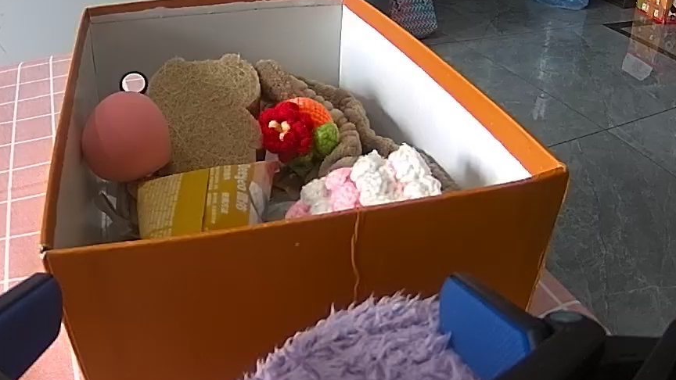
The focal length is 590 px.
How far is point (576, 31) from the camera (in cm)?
190.7
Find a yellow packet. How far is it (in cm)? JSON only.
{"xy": [200, 209], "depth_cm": 29.7}
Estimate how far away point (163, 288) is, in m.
0.202
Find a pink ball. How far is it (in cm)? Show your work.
Position in the image: (127, 135)
Edges: (116, 92), (132, 181)
Apparent size = √((132 - 116)² + (181 - 92)²) = 90 px
Physical size ≈ 5.1 cm
Distance = focal length × physical size / apparent size = 590 × 5.1 / 90 = 33.4 cm
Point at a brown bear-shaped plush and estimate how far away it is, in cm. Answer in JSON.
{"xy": [208, 116], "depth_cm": 37.1}
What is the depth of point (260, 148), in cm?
35.5
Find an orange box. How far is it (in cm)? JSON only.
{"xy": [302, 303], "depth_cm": 22.0}
